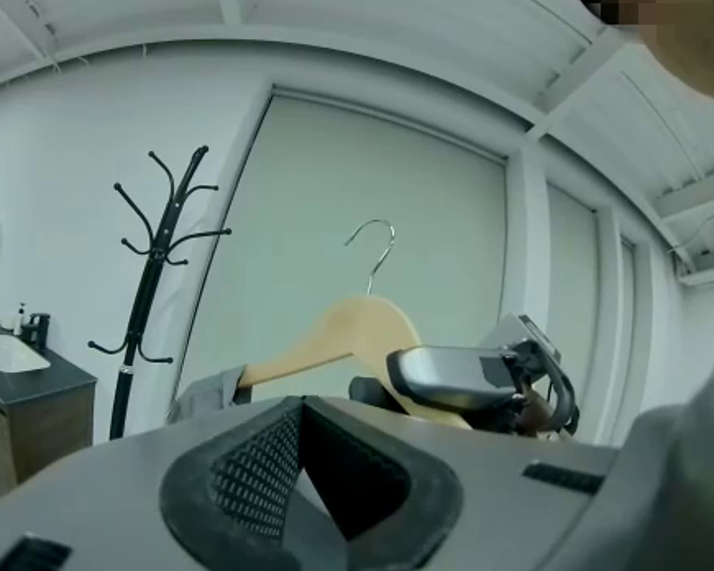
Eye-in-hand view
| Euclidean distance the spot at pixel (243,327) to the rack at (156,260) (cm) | 54.6 |
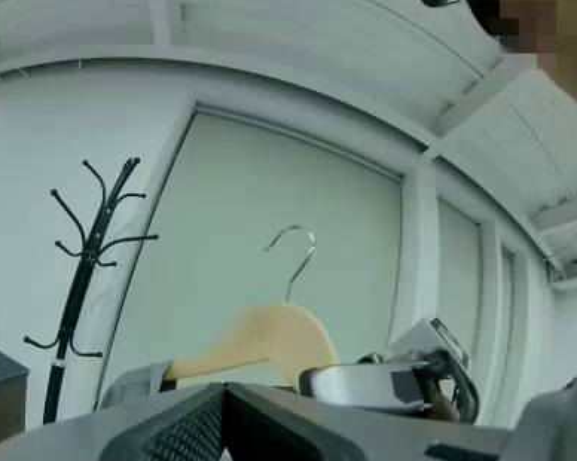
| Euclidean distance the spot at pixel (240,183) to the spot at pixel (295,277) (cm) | 61.9 |
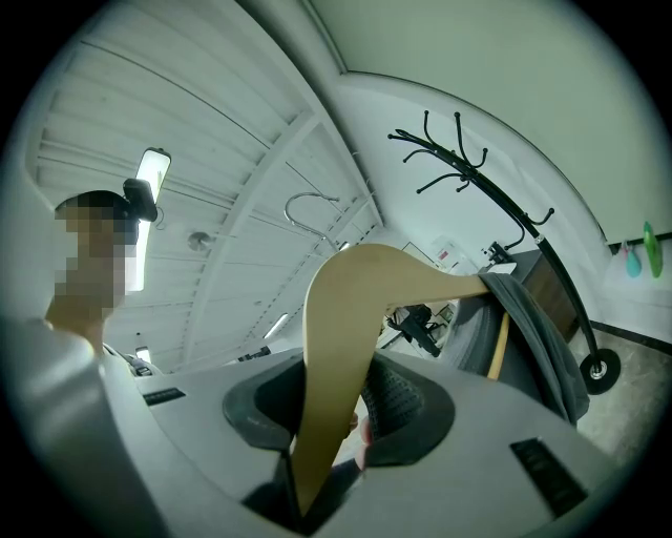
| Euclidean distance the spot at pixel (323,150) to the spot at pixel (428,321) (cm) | 355.2 |
